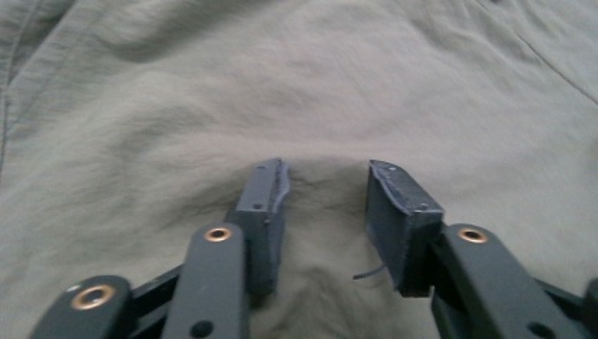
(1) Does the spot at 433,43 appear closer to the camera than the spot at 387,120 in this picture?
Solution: nope
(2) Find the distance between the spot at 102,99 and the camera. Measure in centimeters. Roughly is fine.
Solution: 12
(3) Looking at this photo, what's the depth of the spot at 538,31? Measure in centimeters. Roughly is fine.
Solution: 18
